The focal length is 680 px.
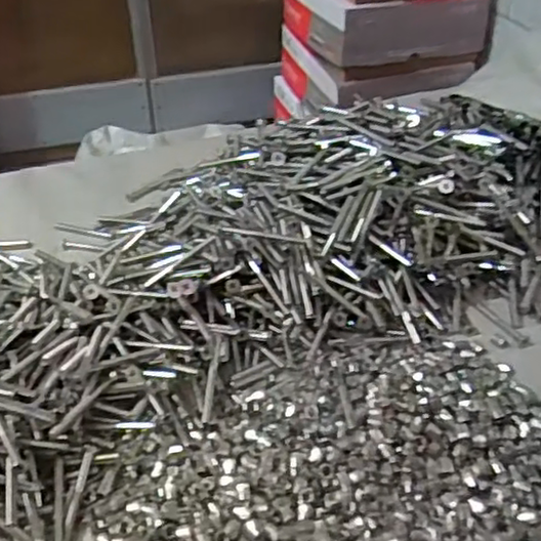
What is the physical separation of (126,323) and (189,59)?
4.065 ft

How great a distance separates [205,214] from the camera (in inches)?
26.18

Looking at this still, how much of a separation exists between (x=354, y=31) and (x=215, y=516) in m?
0.994

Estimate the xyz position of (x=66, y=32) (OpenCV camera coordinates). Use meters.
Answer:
(-0.485, -0.566, 1.575)

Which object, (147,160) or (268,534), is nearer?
(268,534)

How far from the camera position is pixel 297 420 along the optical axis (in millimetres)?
528

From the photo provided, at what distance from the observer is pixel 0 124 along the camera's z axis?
162.2 cm

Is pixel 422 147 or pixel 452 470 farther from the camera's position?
pixel 422 147

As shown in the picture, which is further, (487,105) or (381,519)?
(487,105)

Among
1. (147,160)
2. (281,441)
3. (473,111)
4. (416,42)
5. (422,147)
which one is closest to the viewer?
(281,441)

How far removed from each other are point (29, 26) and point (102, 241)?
40.42 inches

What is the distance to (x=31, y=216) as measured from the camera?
2.610 ft

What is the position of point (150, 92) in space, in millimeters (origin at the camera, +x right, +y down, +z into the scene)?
(-304, -449, 1694)

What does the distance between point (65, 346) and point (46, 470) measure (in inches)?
3.87

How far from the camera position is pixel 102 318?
57.1cm

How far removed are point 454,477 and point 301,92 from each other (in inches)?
44.17

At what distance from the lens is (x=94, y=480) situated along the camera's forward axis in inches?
19.57

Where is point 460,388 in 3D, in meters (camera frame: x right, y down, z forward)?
(0.146, 0.091, 0.545)

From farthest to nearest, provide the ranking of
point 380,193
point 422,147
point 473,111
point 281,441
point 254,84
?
point 254,84
point 473,111
point 422,147
point 380,193
point 281,441

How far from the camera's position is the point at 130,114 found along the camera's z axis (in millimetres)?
1710

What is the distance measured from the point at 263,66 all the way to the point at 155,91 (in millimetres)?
280

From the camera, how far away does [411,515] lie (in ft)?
1.537

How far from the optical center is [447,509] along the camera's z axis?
0.467m
